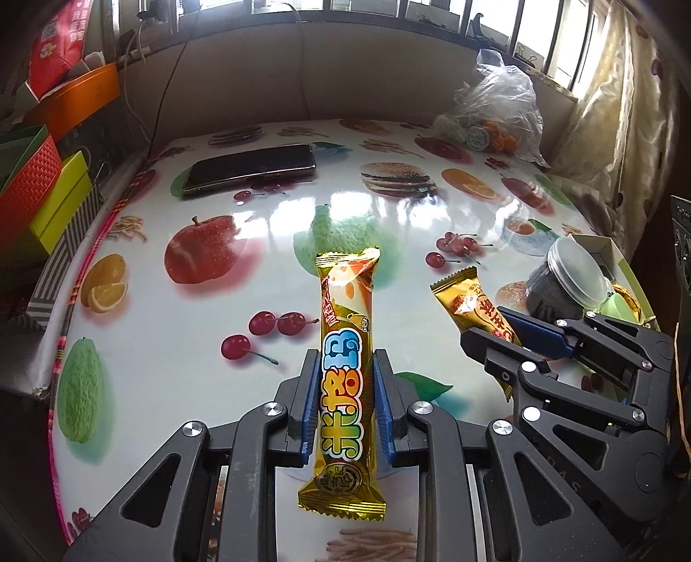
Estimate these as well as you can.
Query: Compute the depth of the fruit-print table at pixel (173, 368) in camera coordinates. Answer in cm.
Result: 15.0 cm.
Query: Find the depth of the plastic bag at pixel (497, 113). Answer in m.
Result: 0.327 m.
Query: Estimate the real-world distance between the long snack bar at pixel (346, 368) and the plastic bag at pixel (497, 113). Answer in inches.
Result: 19.1 in.
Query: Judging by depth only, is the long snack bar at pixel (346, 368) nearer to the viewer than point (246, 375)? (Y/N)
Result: Y.
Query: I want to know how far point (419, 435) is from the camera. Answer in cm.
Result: 7.0 cm.
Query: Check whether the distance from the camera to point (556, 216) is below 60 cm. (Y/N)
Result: Y.
